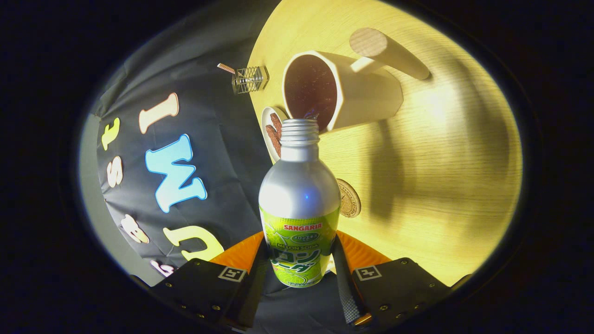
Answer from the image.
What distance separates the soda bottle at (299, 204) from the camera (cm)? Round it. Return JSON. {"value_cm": 9}
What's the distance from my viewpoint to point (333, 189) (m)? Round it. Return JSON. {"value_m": 0.10}
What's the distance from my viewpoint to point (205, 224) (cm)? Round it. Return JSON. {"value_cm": 60}
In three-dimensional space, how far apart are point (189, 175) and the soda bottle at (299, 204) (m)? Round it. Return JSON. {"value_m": 0.73}
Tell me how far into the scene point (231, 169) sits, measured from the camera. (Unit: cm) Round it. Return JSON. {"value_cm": 66}
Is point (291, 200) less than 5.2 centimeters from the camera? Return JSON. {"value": false}
